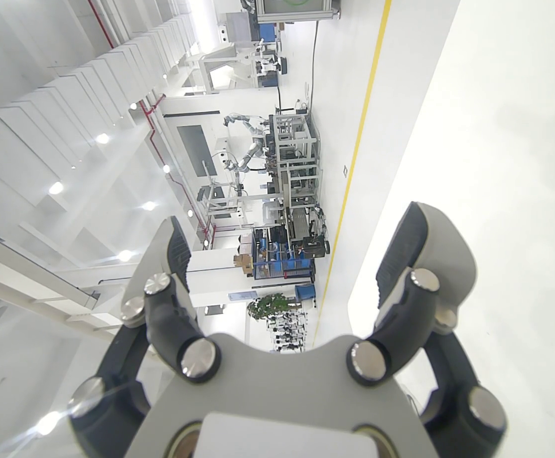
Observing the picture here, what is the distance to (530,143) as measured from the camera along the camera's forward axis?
17.2cm

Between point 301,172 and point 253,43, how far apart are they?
3928 millimetres

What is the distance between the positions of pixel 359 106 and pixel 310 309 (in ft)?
18.647

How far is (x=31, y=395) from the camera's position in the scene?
13.910 feet

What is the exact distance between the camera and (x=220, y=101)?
5.700 meters

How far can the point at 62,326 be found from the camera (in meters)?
4.740

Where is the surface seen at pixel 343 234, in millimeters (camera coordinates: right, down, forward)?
(941, 54, 3147)

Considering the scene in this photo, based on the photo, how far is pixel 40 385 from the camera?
4.347 meters

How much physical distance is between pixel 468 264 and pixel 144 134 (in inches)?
249.20

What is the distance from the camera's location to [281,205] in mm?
4889

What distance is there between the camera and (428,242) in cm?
8.2

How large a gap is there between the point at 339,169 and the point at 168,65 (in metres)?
5.013

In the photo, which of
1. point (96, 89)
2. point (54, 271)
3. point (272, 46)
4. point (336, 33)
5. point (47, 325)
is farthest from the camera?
point (272, 46)

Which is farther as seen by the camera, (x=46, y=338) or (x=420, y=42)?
(x=46, y=338)

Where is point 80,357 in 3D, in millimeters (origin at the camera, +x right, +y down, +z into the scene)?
(-3814, 2427, 4820)

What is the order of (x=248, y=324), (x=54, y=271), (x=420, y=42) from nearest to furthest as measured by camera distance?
(x=420, y=42) < (x=54, y=271) < (x=248, y=324)

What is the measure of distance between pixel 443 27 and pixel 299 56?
4354 millimetres

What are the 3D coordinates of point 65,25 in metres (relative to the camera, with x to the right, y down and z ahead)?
(-3.624, -3.475, 3.492)

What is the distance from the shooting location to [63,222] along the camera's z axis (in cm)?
381.4

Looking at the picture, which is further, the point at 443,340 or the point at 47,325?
the point at 47,325

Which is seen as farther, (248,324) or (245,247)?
(248,324)

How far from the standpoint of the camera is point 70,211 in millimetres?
3921

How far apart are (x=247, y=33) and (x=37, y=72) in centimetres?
414.0
